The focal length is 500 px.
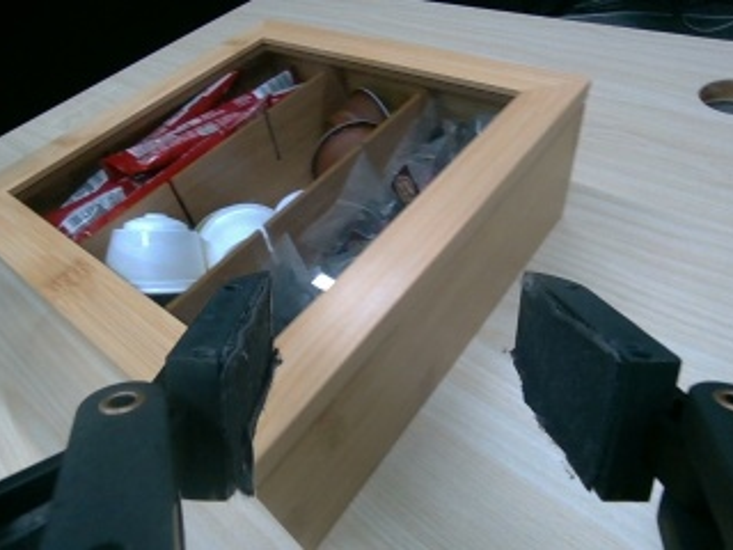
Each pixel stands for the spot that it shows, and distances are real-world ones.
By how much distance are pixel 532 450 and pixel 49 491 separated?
7.50 inches

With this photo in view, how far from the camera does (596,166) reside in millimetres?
328

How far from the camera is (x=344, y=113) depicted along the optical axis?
30.6cm

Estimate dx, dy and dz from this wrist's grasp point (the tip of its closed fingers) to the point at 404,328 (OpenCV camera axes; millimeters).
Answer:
(8, 11, 64)

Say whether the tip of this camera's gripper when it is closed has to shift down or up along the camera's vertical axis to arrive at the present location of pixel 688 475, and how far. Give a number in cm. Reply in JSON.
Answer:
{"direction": "down", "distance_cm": 1.7}

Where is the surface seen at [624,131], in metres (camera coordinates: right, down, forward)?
(0.178, -0.099, 0.349)

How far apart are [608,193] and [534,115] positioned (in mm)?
113

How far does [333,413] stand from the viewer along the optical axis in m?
0.159

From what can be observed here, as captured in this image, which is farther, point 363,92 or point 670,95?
point 670,95

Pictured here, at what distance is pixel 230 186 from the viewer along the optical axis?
0.916 feet

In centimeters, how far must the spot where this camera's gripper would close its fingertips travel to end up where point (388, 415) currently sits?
9.8

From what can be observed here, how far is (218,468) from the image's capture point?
0.071 metres

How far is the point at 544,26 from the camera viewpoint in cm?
47.3

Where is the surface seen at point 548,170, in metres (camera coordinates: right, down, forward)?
(0.088, -0.050, 0.242)

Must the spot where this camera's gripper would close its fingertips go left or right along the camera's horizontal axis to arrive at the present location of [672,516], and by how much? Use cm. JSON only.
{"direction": "right", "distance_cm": 3.5}

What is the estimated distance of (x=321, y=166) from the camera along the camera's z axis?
289 millimetres

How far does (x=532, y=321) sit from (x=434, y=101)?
0.216 meters

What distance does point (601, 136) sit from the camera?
1.142 feet

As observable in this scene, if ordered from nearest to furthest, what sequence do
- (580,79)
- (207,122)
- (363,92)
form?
(580,79) → (207,122) → (363,92)

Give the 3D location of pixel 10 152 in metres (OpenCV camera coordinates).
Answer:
(-0.331, -0.114, 0.448)

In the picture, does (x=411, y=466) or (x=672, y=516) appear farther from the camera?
(x=411, y=466)

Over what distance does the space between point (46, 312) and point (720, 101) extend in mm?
492

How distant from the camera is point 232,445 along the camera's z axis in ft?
0.237

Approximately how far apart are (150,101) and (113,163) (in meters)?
0.054

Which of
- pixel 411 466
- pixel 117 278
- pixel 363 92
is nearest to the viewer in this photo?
pixel 117 278

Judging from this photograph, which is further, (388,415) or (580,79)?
(580,79)

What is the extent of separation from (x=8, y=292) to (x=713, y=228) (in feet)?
1.422
